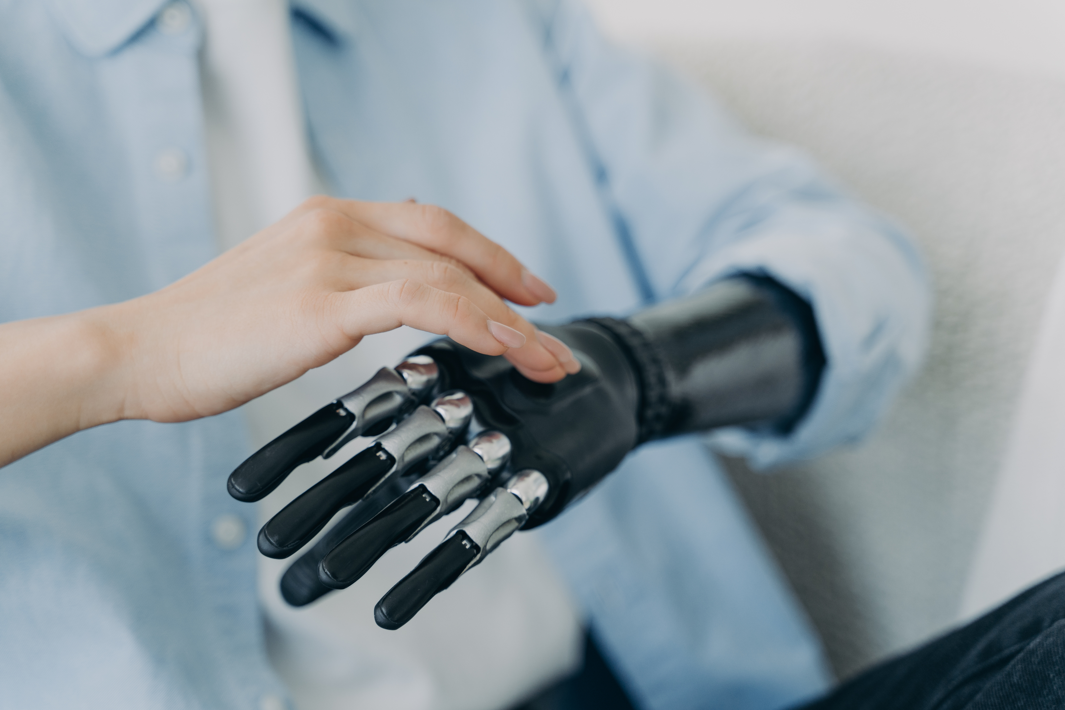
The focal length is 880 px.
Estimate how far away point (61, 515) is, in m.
0.333
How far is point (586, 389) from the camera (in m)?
0.337
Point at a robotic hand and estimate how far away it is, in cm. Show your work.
Location: (523, 434)
Edge pixels: (259, 537), (813, 319)
Apparent span = √((813 − 259)² + (537 − 319)²) = 595 px
Actual span ≈ 21.5 cm
Depth = focal length × actual span ÷ apparent span = 880 × 21.5 ÷ 595 = 31.8 cm
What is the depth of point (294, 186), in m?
0.438
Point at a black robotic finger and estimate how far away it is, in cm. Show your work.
Location: (367, 473)
Edge pixels: (259, 549), (467, 400)
Apparent span = √((467 − 259)² + (549 − 400)²) = 256 px
Actual span ≈ 8.4 cm
Depth = focal length × actual span ÷ apparent span = 880 × 8.4 ÷ 256 = 28.9 cm
